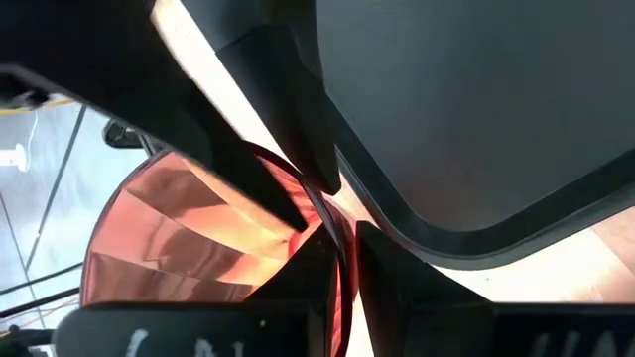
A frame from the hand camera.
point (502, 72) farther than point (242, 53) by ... 12 cm
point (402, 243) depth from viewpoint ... 23 cm
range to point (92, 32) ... 6 cm
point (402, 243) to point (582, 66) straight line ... 15 cm
